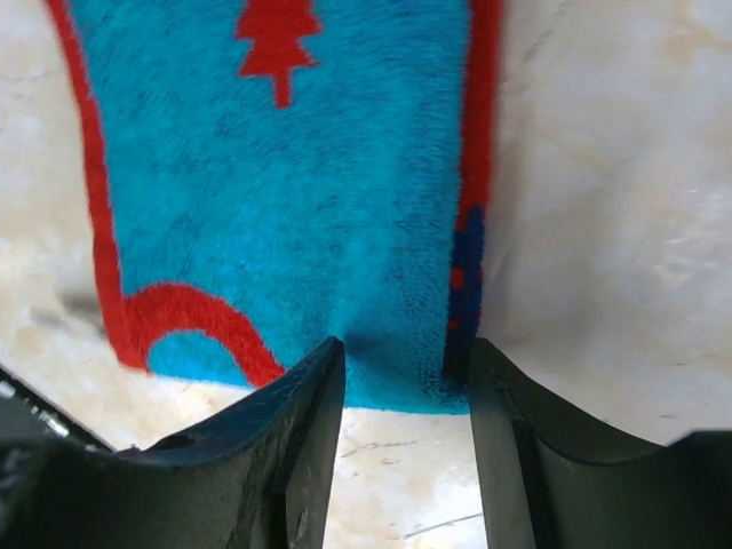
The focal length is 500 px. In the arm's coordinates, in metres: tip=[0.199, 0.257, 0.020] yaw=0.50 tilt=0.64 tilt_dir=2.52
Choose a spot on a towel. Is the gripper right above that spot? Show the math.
Towel: at (287, 148)
Where the gripper would land: (408, 345)
Offset right in the picture ≈ -0.032 m
Offset up in the picture ≈ 0.058 m
Picture right, in the arm's axes = (cos(yaw), sin(yaw)) = (cos(0.50), sin(0.50)) = (0.878, 0.479)
Picture up, in the arm's axes = (-sin(yaw), cos(yaw)) = (-0.479, 0.878)
Move = offset right × picture right + offset up × picture up = -0.032 × (0.878, 0.479) + 0.058 × (-0.479, 0.878) = (-0.056, 0.036) m
Goal = tip + move = (0.199, 0.257) + (-0.056, 0.036) = (0.143, 0.293) m
Length of the move = √((-0.056)² + 0.036²) = 0.067 m
Lined up (within 0.02 m)? 0.067 ≥ 0.02, so no
